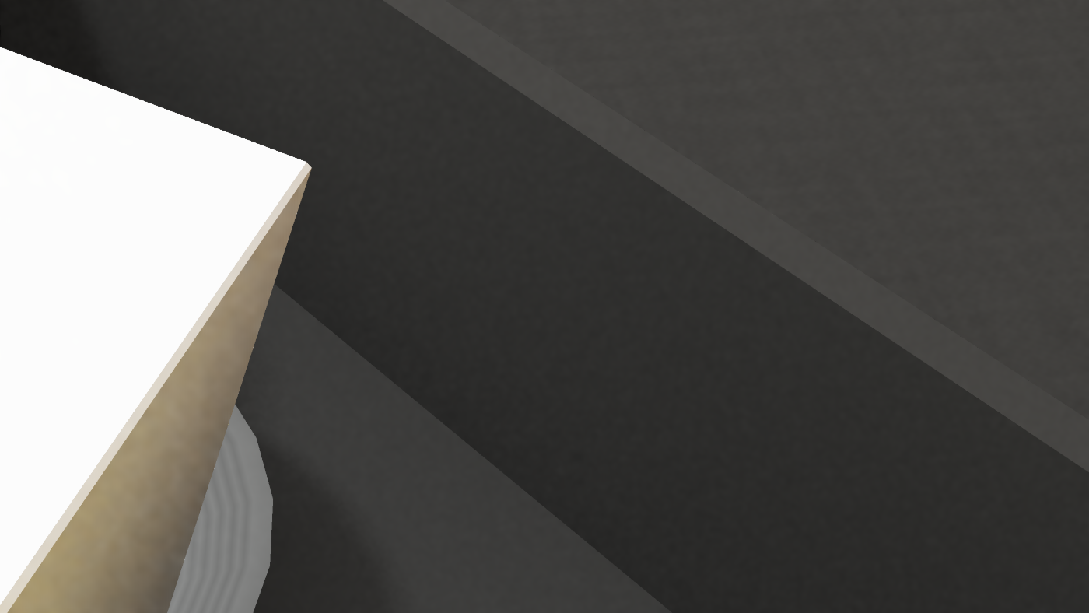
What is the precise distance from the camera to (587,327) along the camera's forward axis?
496 mm

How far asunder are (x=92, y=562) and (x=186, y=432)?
4.3 centimetres

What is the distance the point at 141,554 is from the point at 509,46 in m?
0.15

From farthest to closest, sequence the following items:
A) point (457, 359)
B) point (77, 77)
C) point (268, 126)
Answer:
point (268, 126), point (457, 359), point (77, 77)

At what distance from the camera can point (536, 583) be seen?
50.4cm

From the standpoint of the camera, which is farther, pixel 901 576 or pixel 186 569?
pixel 186 569

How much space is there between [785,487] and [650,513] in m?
0.04

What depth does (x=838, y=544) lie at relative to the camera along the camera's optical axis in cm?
45.4

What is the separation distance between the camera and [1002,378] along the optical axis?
16.61 inches

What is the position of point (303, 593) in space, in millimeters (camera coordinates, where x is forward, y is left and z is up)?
(501, 38, -45)

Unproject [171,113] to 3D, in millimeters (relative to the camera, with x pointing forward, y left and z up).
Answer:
(415, 49, 25)

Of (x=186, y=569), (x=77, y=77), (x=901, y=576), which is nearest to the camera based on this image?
(x=77, y=77)

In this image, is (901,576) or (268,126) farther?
(268,126)

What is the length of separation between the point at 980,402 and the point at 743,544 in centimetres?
6.8

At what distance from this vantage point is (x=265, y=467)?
53.2cm

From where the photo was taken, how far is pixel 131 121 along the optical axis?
1.341 feet

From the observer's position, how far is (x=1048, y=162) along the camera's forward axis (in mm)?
641

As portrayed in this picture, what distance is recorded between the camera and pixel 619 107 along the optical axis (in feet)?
2.16

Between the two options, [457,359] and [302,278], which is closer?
[457,359]

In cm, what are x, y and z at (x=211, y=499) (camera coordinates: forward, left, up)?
(49.3, 5.1, -3.0)

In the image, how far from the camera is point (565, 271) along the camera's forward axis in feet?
1.63

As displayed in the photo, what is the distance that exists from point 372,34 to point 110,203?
149mm

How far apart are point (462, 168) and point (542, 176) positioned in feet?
0.08
